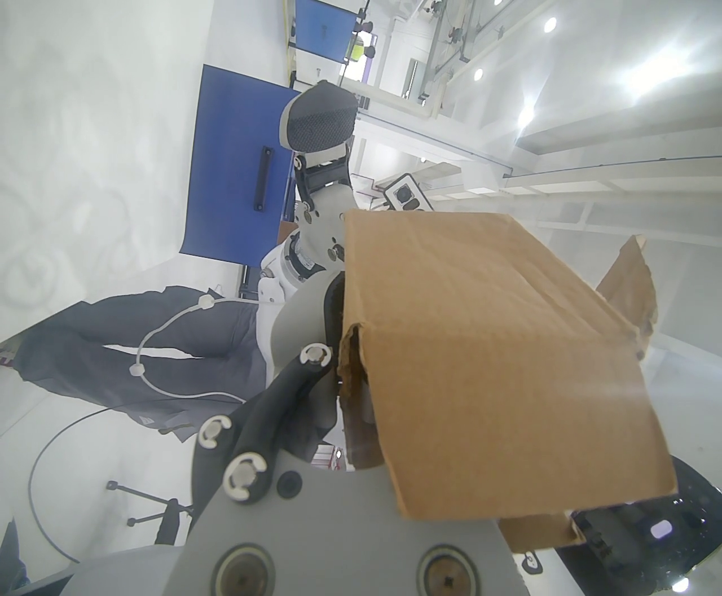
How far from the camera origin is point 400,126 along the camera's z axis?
5.78 m

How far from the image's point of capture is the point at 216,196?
56.5 cm

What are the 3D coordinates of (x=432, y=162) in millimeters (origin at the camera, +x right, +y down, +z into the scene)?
(2063, -3431, 6763)

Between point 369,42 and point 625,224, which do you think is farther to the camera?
point 369,42

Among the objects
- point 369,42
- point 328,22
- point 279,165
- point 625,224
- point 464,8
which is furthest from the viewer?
point 369,42

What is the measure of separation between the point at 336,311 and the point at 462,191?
7571 millimetres

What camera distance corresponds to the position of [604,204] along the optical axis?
4.46 m

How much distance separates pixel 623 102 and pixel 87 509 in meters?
6.88

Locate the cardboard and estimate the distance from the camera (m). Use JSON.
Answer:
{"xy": [496, 362], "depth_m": 0.068}

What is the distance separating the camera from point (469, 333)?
7.2 centimetres

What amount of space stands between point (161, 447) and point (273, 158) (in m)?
2.65

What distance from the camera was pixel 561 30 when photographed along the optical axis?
353.4 centimetres

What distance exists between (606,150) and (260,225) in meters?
6.00

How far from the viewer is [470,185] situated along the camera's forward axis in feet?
20.47

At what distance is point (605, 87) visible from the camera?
11.408 feet

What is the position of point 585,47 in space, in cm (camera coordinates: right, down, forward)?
(335.7, -358.0, 339.1)

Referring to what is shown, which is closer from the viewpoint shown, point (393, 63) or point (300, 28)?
point (300, 28)

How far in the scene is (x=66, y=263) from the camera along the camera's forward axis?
25.1 centimetres
